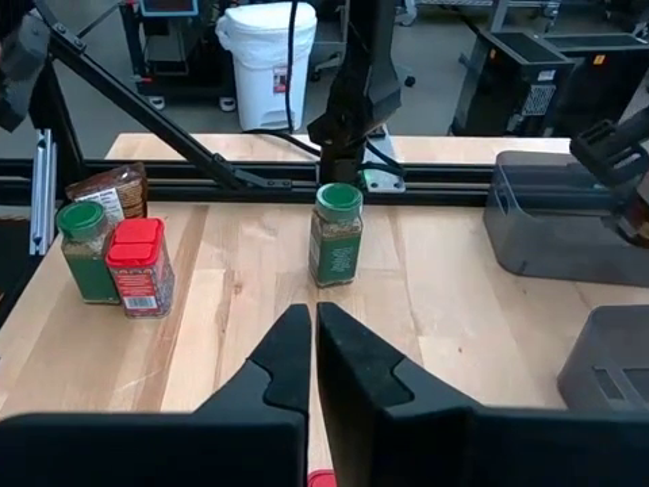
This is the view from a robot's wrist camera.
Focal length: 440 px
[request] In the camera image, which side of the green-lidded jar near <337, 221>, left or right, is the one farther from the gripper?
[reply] right
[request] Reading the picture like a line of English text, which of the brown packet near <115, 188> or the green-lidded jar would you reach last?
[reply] the green-lidded jar
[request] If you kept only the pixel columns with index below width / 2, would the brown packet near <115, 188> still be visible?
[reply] yes
